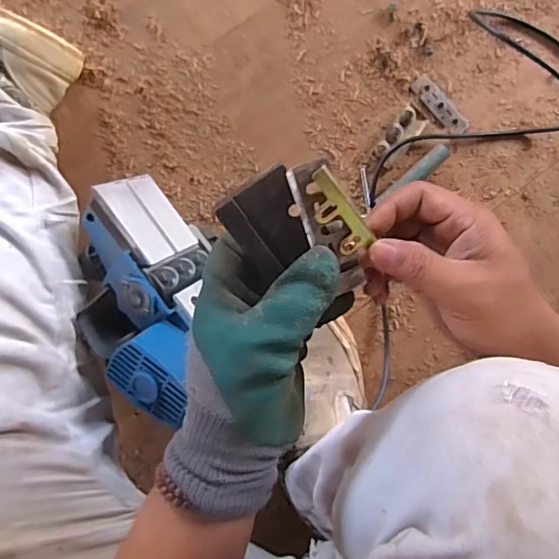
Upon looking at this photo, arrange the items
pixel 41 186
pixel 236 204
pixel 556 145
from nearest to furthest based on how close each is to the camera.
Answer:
pixel 236 204 < pixel 41 186 < pixel 556 145

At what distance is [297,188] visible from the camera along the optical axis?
0.27 metres

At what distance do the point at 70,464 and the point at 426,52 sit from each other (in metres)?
0.54

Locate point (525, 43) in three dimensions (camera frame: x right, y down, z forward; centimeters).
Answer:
(29.4, -28.2, 54.0)

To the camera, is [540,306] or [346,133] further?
[346,133]

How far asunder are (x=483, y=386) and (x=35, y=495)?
35.4 centimetres

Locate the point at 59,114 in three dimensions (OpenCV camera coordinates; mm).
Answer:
(-234, -183, 553)

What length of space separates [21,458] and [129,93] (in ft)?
1.20

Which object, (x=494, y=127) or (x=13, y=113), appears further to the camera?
(x=494, y=127)

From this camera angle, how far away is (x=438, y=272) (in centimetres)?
27.3

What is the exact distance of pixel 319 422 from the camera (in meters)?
0.52

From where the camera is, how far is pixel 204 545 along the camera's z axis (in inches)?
11.55

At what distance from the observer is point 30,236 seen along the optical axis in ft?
1.56

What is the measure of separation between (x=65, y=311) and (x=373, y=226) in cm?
31.0

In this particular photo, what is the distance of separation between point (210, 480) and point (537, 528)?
0.556ft

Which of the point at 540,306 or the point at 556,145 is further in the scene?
the point at 556,145

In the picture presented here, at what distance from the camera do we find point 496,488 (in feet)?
0.60

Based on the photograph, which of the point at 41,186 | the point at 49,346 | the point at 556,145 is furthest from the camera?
the point at 556,145

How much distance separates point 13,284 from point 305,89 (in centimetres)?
34.9

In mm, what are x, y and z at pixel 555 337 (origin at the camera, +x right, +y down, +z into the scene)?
(167, 33, 290)

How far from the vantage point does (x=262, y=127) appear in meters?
0.56

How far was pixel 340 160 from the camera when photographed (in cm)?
56.1

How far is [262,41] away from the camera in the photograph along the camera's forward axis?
1.788ft
